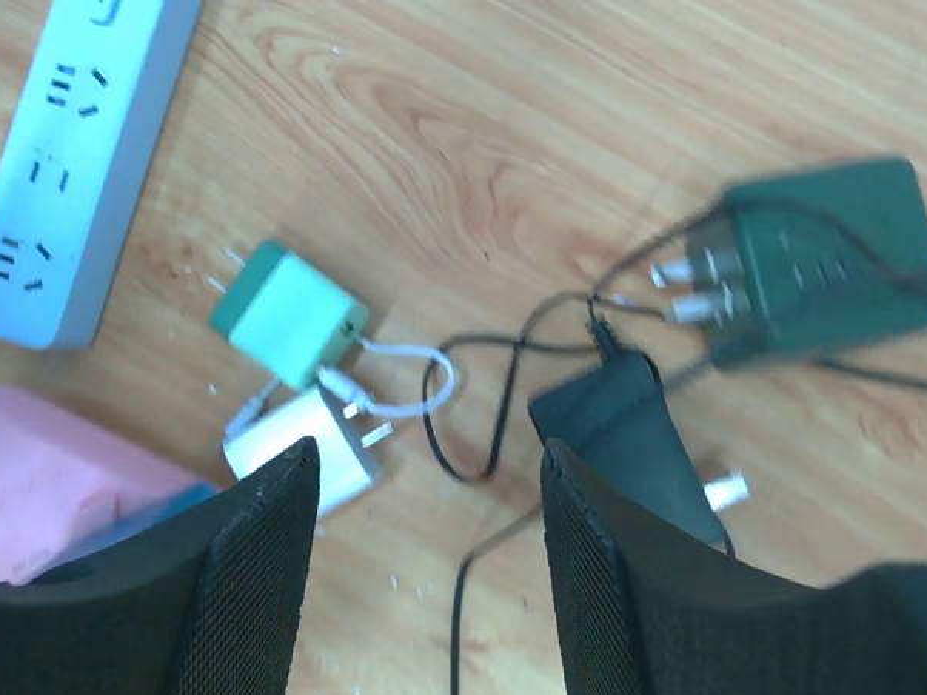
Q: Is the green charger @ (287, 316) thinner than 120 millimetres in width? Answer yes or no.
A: yes
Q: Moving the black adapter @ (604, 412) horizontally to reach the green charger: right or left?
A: left
